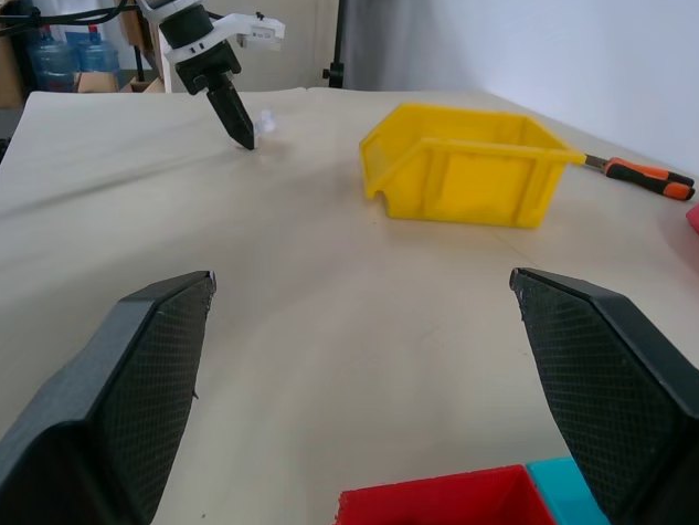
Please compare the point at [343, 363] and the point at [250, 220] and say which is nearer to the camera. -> The point at [343, 363]
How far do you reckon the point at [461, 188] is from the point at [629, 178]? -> 0.312 m
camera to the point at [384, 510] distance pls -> 0.163 m
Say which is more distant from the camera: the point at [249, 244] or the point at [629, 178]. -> The point at [629, 178]
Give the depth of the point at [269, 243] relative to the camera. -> 0.346 m
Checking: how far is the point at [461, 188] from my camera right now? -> 0.387 m
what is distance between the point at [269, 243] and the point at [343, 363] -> 0.133 m
